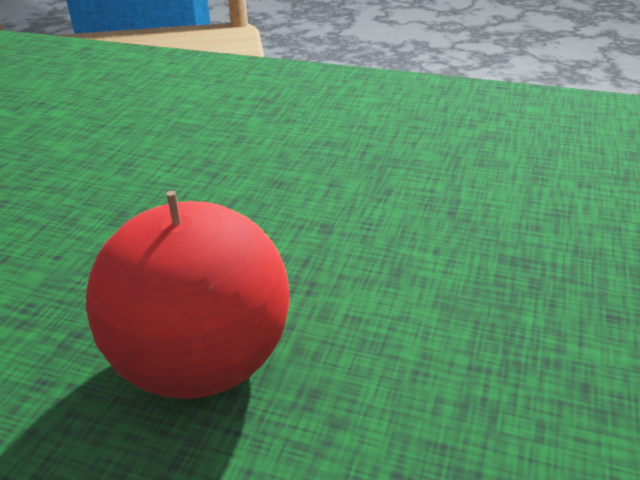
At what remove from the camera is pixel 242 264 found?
0.598ft

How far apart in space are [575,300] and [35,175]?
25.7 centimetres

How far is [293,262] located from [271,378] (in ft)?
0.20

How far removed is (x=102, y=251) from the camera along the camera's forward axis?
191mm

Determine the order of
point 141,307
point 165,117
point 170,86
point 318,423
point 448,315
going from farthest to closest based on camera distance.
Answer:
point 170,86 > point 165,117 > point 448,315 > point 318,423 > point 141,307

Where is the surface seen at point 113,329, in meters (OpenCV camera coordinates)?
(-0.057, 0.025, 0.178)

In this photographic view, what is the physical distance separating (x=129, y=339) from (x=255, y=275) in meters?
0.04

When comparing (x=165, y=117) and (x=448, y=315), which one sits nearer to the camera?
(x=448, y=315)

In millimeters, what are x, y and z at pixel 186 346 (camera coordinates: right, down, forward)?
(-36, 29, 175)

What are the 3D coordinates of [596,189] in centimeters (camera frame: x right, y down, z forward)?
(12.8, -2.3, 30.2)

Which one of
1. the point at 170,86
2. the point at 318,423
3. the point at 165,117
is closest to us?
the point at 318,423

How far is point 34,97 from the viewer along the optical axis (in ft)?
1.32

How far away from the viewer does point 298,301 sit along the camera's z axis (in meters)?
0.24

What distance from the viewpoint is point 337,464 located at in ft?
0.61

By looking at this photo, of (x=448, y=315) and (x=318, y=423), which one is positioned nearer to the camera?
(x=318, y=423)

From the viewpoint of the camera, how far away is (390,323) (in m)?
0.23

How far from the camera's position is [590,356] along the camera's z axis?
218 millimetres

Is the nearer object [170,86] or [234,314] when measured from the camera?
[234,314]

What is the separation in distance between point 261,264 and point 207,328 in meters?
0.03

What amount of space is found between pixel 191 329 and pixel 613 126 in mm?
277

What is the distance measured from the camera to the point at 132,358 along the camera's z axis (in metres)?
0.18

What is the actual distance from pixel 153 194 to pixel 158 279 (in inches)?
5.58

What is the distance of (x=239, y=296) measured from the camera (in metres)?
0.18
